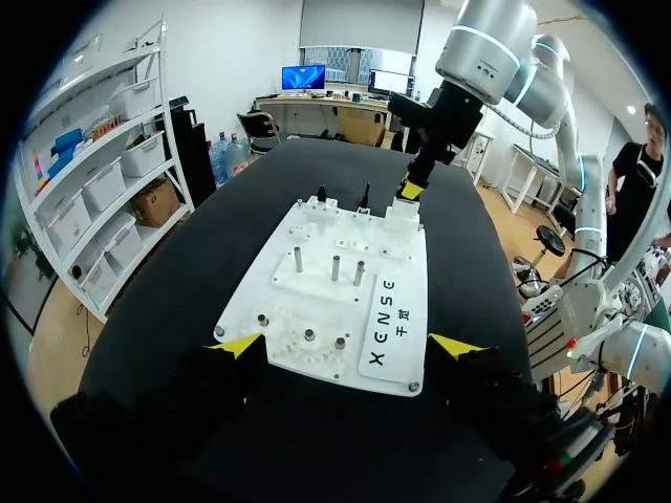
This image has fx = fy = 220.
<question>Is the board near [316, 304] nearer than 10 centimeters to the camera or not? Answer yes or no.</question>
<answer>No.</answer>
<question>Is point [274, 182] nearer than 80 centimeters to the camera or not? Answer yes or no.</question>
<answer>Yes.</answer>
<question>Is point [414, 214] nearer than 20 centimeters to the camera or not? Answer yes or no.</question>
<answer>No.</answer>
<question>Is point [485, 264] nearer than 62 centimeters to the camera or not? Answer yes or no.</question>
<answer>Yes.</answer>
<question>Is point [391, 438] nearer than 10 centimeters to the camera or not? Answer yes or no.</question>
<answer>No.</answer>
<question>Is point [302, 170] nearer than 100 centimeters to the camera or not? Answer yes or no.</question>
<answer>Yes.</answer>
